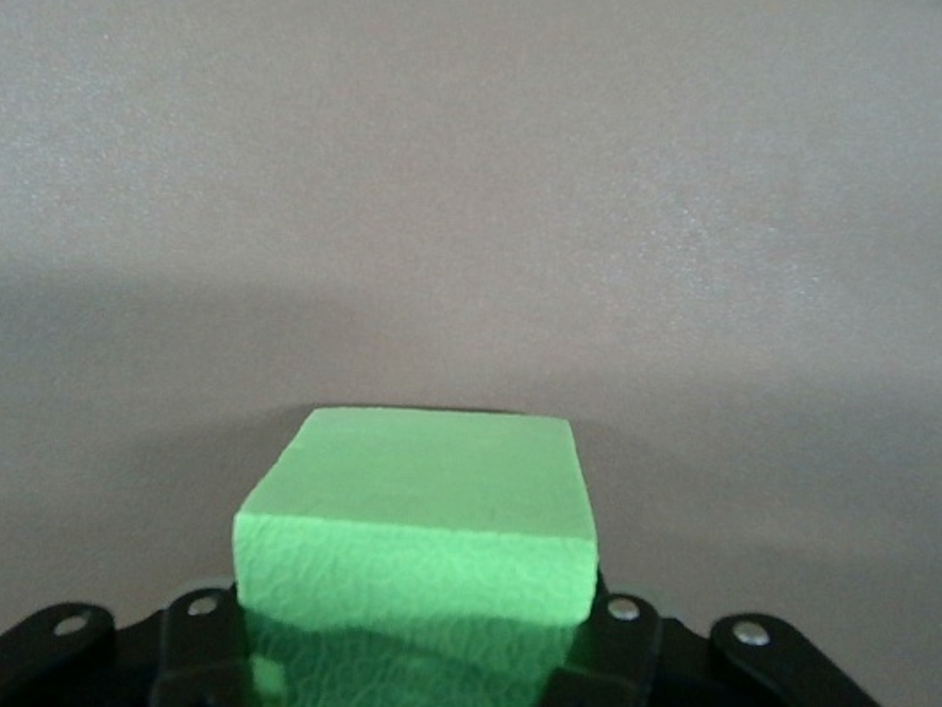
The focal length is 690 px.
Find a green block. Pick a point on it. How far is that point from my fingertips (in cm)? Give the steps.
Where the fingertips would meet: pixel (432, 565), depth ≈ 16.4 cm
Green block: pixel (417, 545), depth ≈ 10.8 cm
Ahead = object depth - fingertip depth = 10.8 - 16.4 = -5.6 cm
Right of the fingertips ≈ 0.1 cm
Down from the fingertips ≈ -2.4 cm
Distance = √(ahead² + right² + down²) = √((-5.6)² + 0.1² + (-2.4)²) = 6.1 cm
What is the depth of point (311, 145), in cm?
17.0
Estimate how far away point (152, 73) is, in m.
0.167
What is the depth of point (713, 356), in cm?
18.0
